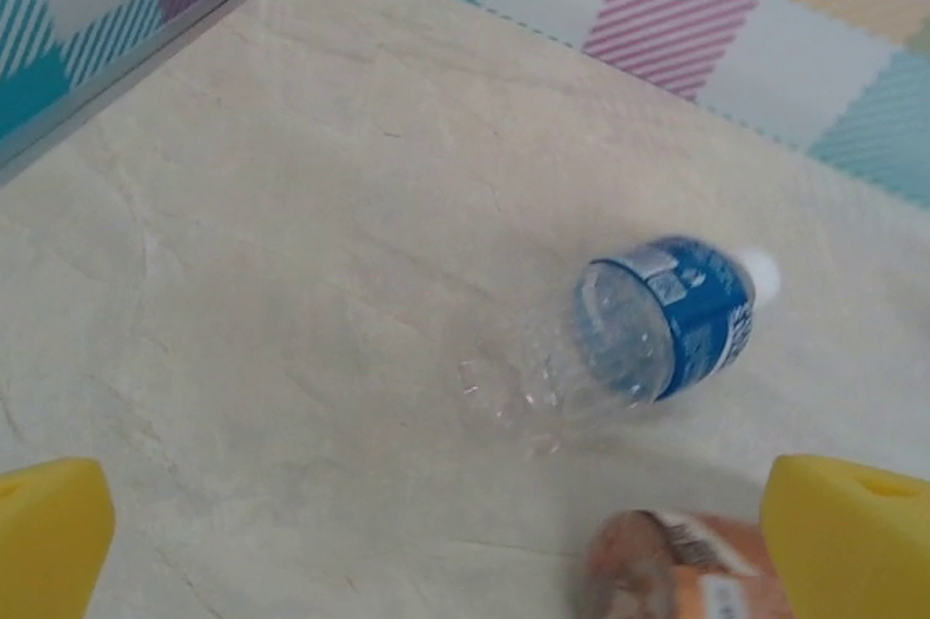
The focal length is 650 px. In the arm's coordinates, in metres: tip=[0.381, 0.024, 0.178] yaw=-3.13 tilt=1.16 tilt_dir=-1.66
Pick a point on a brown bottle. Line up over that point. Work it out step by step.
Brown bottle: pixel (673, 593)
Where the gripper would land: below the image
Error right in the image ≈ 0.093 m
Error up in the image ≈ 0.010 m
Image right, in the arm's axes = (cos(yaw), sin(yaw)) = (cos(-3.13), sin(-3.13)) = (-1.000, -0.012)
Image up, in the arm's axes = (-sin(yaw), cos(yaw)) = (0.012, -1.000)
Move = error right * image right + error up * image up = 0.093 * (-1.000, -0.012) + 0.010 * (0.012, -1.000) = (-0.093, -0.011) m
New position = tip + move = (0.381, 0.024) + (-0.093, -0.011) = (0.288, 0.013) m
Length of the move = sqrt((-0.093)^2 + (-0.011)^2) = 0.094 m
Lined up to begin with (within 0.02 m)? 0.094 >= 0.02, so no
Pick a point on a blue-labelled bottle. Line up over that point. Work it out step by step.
Blue-labelled bottle: pixel (665, 319)
Where the gripper would land: below the image
Error right in the image ≈ 0.113 m
Error up in the image ≈ 0.106 m
Image right, in the arm's axes = (cos(yaw), sin(yaw)) = (cos(-3.13), sin(-3.13)) = (-1.000, -0.012)
Image up, in the arm's axes = (-sin(yaw), cos(yaw)) = (0.012, -1.000)
Move = error right * image right + error up * image up = 0.113 * (-1.000, -0.012) + 0.106 * (0.012, -1.000) = (-0.112, -0.107) m
New position = tip + move = (0.381, 0.024) + (-0.112, -0.107) = (0.269, -0.083) m
Length of the move = sqrt((-0.112)^2 + (-0.107)^2) = 0.155 m
Lined up to begin with (within 0.02 m)? 0.155 >= 0.02, so no
